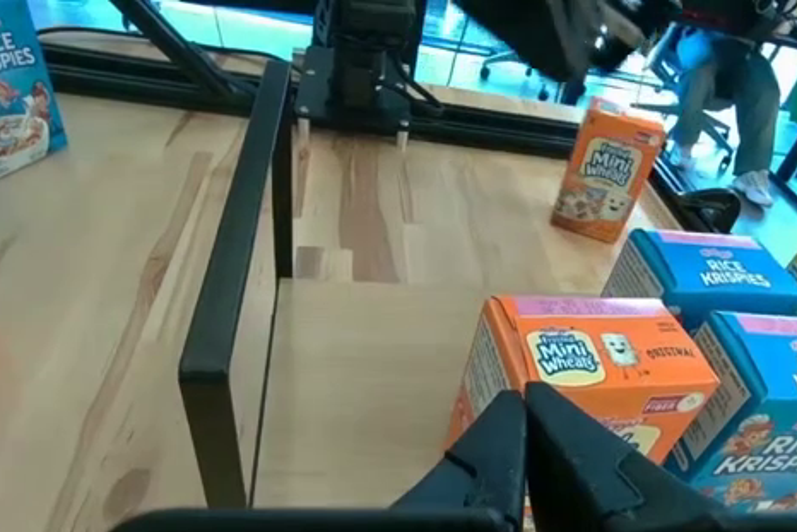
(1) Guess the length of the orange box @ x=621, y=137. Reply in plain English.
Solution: In real life, the orange box @ x=621, y=137 is about 12.6 cm long.
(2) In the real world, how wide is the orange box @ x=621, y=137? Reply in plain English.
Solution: The real-world width of the orange box @ x=621, y=137 is close to 7.3 cm.
